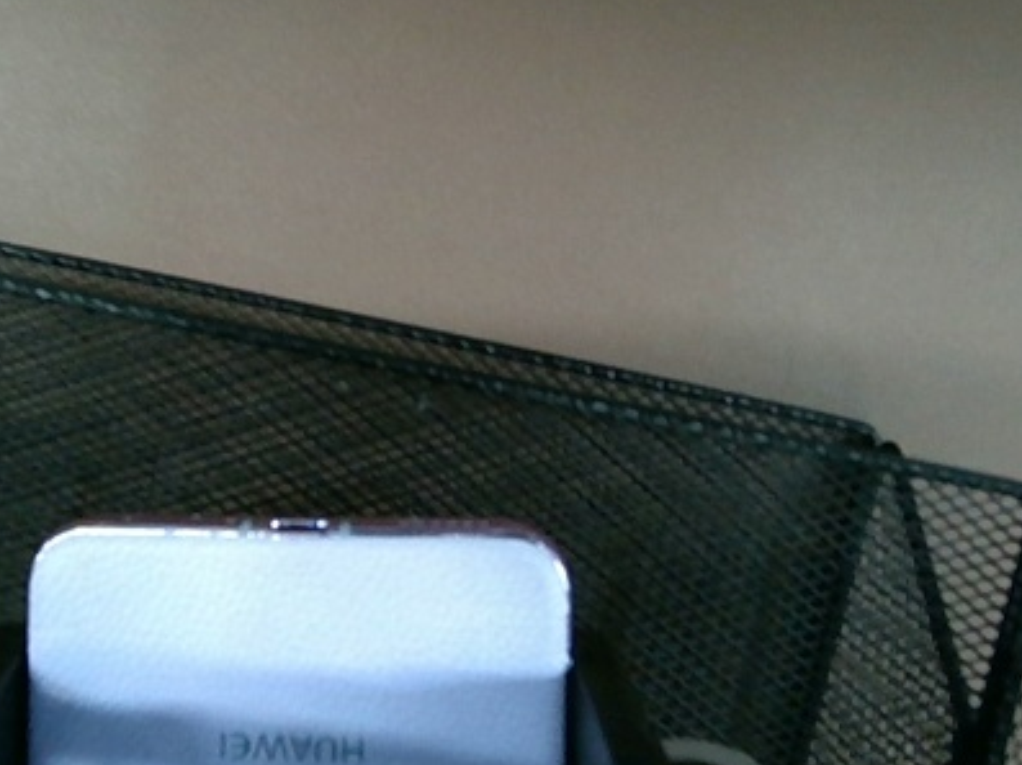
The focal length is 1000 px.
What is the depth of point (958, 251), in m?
0.249
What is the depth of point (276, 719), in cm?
13.2
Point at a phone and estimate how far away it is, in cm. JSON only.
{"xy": [297, 699], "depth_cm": 13.2}
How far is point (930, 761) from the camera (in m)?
0.201
